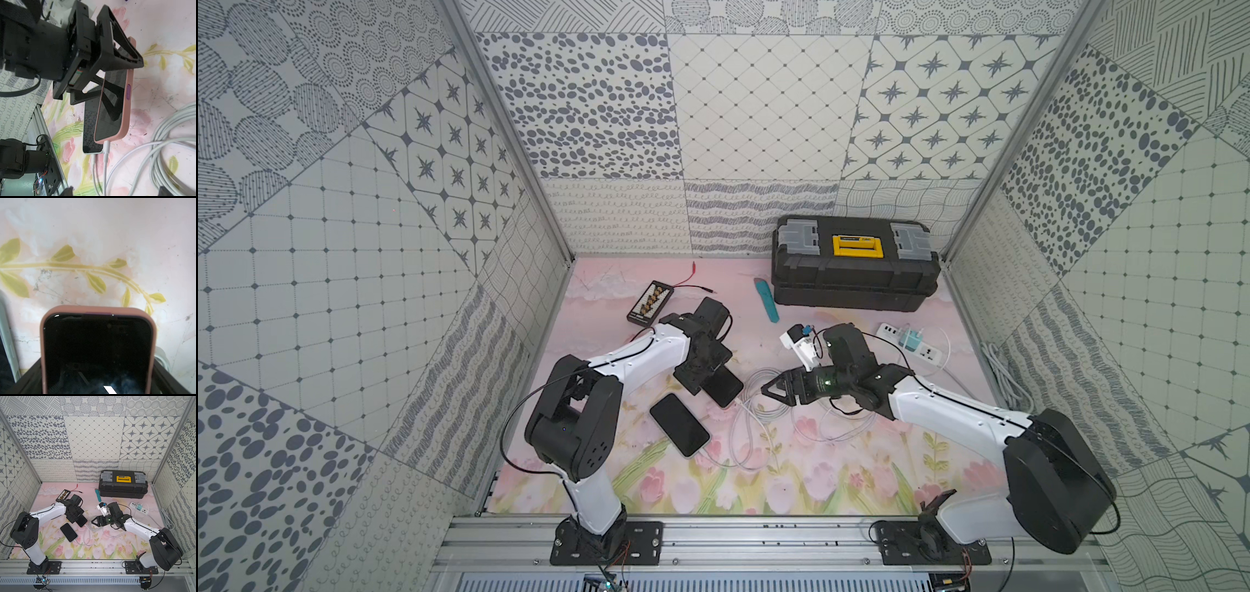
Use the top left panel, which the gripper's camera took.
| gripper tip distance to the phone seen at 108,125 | 9.5 cm. |
